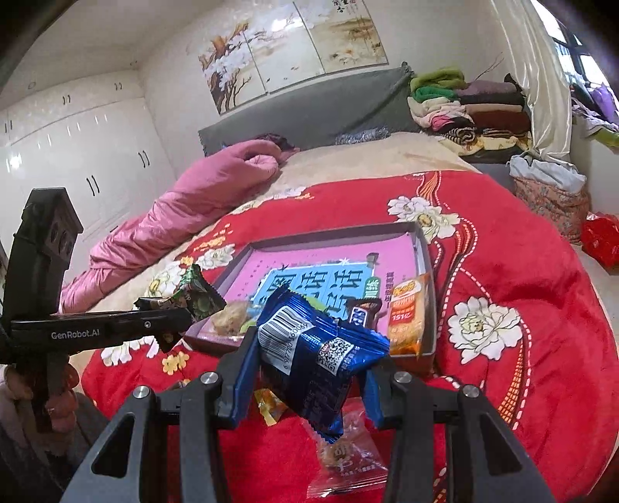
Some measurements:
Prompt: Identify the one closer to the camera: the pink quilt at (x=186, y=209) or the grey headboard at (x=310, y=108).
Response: the pink quilt

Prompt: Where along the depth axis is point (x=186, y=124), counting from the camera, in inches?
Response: 83.6 inches

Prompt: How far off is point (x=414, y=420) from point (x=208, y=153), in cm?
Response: 267.6 centimetres

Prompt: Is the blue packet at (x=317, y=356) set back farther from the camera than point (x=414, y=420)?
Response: yes

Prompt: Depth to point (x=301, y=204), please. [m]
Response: 0.601 metres

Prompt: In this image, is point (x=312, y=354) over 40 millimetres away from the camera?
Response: yes

